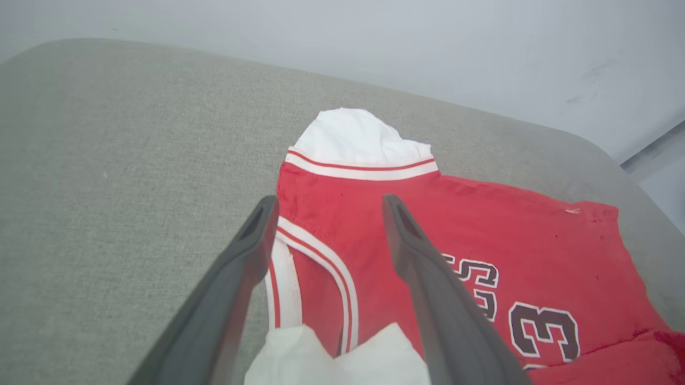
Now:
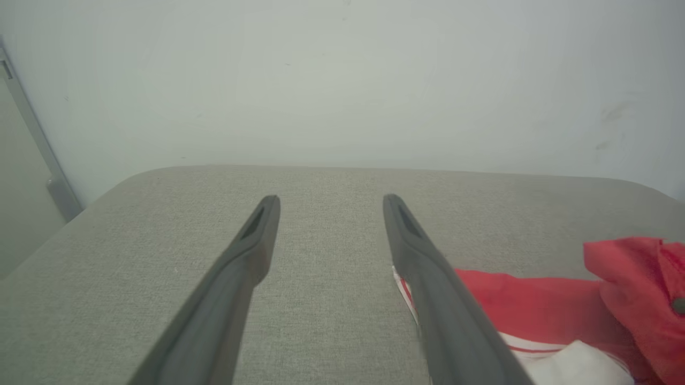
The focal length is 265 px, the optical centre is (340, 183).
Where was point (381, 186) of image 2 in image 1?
[361, 103]
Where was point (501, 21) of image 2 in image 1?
out of view
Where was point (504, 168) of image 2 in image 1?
[478, 106]
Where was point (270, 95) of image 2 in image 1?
out of view
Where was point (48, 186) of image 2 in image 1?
out of view
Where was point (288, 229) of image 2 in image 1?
[251, 138]
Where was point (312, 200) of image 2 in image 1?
[280, 108]
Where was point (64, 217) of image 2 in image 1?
out of view
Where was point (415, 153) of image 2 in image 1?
[396, 72]
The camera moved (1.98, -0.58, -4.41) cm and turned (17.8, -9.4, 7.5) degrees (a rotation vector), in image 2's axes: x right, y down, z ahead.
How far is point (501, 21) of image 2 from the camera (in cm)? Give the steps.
In image 1: out of view, so can't triangulate
Depth ≈ 53.8 cm
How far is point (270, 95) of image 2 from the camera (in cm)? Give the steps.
In image 1: out of view, so can't triangulate
Depth ≈ 59.9 cm
